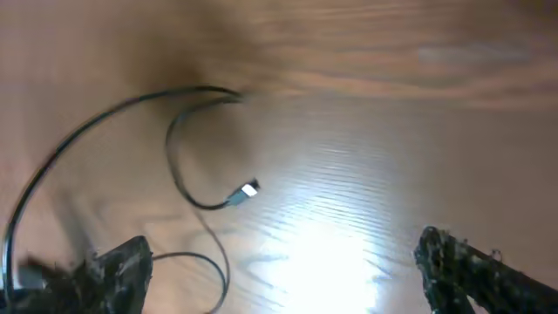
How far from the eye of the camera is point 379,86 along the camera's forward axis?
0.275 metres

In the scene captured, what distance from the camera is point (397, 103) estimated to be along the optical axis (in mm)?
270

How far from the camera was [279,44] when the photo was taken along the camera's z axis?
0.314 m

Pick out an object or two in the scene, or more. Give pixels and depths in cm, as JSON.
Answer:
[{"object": "bright plug", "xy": [247, 189], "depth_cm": 35.4}]

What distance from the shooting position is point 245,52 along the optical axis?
1.092 ft

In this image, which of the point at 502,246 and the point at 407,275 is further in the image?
the point at 407,275

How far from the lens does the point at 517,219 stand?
241 mm

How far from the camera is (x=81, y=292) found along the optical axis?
0.062m

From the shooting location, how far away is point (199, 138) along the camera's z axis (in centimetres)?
37.7

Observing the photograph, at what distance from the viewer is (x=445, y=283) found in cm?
8.5

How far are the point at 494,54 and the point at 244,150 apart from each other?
262mm

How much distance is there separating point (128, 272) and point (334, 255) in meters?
0.269

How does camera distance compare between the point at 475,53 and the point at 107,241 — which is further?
the point at 107,241

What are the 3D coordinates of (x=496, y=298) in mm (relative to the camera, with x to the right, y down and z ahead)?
(53, 34, 67)

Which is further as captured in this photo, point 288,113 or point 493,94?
point 288,113

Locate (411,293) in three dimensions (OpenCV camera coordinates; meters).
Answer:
(0.136, 0.140, 0.285)

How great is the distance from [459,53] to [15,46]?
0.738m

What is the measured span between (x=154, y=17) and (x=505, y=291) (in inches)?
17.63
